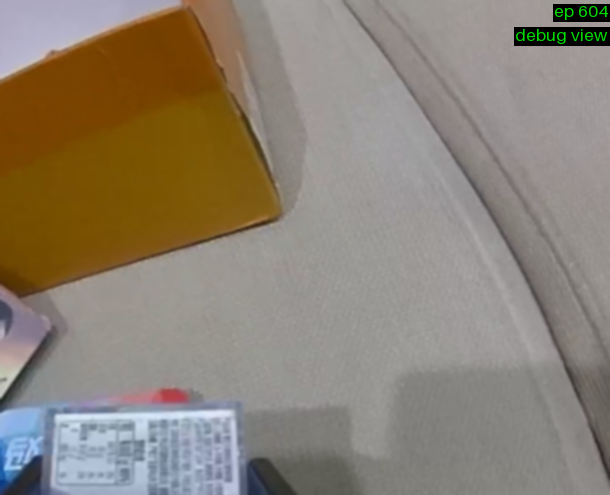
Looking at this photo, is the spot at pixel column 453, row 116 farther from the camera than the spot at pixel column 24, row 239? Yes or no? yes
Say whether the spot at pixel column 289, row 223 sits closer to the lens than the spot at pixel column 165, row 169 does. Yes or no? no
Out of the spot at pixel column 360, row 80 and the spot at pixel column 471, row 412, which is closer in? the spot at pixel column 471, row 412
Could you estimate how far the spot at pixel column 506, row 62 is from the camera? approximately 327 mm
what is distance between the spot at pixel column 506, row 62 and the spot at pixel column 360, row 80 approximately 84 mm
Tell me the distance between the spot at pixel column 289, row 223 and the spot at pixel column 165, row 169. approximately 66 mm
